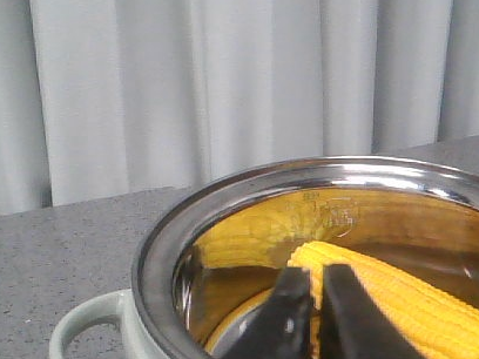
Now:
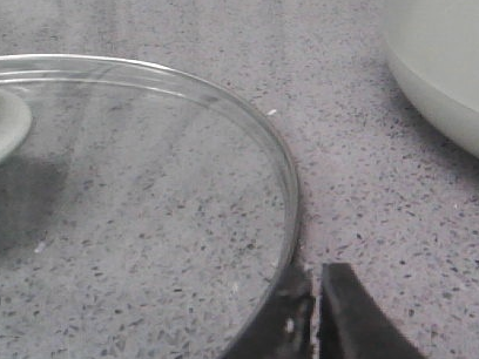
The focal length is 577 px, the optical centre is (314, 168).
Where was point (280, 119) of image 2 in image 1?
out of view
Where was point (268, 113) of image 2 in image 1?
out of view
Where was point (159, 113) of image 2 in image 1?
out of view
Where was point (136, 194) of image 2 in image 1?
out of view
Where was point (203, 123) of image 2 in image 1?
out of view
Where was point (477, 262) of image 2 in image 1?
out of view
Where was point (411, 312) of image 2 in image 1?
out of view
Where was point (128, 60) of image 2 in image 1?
out of view
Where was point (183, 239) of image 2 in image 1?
out of view
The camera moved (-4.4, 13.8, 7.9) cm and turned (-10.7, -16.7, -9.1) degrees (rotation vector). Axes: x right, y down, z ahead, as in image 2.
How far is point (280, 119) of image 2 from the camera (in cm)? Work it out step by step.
Same point in image 1: out of view, so can't triangulate
Depth by eye ≈ 27.2 cm
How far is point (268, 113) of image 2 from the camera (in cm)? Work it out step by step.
Same point in image 1: out of view, so can't triangulate
Depth by eye ≈ 27.8 cm
